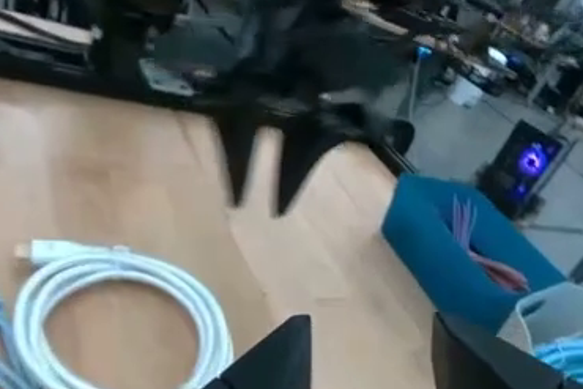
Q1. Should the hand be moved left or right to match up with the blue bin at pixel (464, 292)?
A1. right

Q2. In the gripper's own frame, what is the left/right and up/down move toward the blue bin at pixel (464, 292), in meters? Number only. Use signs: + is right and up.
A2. (0.121, -0.152)

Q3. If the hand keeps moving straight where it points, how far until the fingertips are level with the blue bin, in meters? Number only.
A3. 0.331

